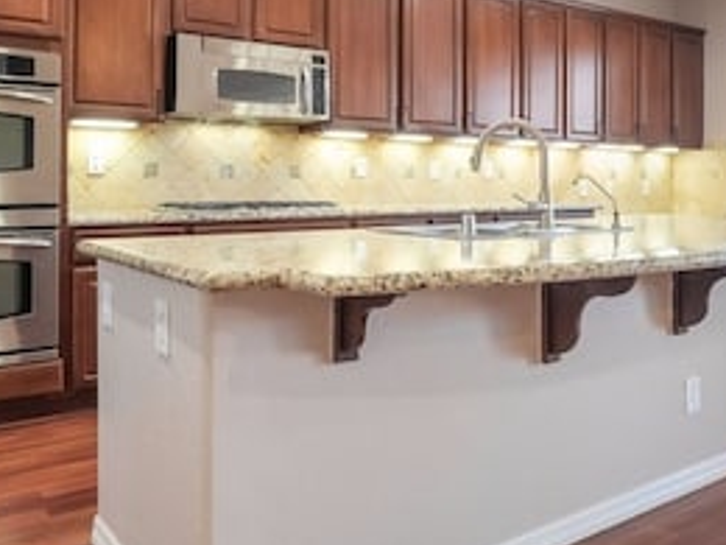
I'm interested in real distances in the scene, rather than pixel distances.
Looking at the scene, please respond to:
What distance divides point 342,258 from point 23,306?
2194mm

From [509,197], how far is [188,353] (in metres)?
4.48

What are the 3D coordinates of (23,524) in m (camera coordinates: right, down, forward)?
(-1.04, 0.76, 2.60)

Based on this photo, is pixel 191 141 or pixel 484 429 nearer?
pixel 484 429

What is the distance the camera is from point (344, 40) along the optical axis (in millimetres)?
4590

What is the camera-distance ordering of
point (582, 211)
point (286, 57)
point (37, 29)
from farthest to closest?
1. point (582, 211)
2. point (286, 57)
3. point (37, 29)

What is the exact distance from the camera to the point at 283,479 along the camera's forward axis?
1.82m

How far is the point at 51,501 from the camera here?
278 cm

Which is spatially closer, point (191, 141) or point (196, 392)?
point (196, 392)

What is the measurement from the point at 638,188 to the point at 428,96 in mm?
2810

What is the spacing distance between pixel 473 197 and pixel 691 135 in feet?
7.80

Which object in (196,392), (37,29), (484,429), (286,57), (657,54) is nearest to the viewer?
(196,392)

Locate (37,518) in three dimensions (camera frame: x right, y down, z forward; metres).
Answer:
(-1.02, 0.75, 2.64)

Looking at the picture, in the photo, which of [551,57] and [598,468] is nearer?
[598,468]

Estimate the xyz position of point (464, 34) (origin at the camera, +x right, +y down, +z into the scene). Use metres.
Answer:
(0.71, -1.65, 5.12)

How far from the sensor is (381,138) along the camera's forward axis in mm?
5208

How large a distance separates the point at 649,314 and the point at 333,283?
1464mm

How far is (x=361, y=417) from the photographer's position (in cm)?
192

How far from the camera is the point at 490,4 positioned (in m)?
5.21

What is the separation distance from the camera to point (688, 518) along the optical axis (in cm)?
254

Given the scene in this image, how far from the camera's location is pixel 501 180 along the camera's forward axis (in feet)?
19.6

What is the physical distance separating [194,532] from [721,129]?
6.20 meters

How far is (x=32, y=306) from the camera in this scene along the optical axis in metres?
3.50
